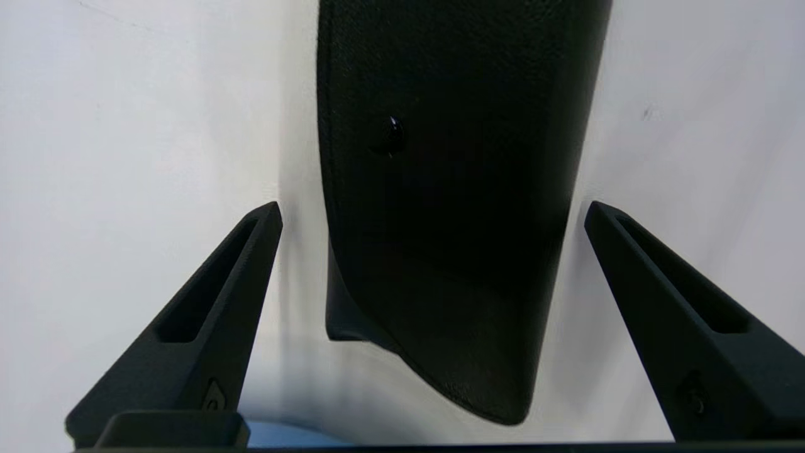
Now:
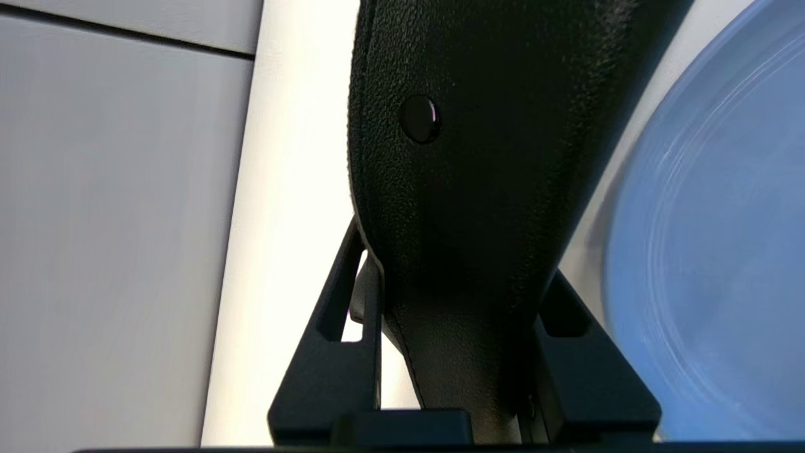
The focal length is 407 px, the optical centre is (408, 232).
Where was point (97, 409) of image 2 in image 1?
out of view
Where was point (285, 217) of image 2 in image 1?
out of view
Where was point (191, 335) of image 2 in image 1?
out of view
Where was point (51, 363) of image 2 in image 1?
out of view
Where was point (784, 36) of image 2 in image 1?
out of view
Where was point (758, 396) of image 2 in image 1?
out of view
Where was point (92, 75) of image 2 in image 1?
out of view
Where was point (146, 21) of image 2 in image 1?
out of view
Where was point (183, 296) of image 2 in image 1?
out of view
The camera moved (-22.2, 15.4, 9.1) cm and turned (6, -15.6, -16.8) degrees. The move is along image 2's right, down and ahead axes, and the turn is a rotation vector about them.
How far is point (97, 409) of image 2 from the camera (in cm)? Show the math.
In image 1: out of view, so can't triangulate
Depth by eye ≈ 20.1 cm
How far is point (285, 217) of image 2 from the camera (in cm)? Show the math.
In image 1: out of view, so can't triangulate
Depth by eye ≈ 21.9 cm
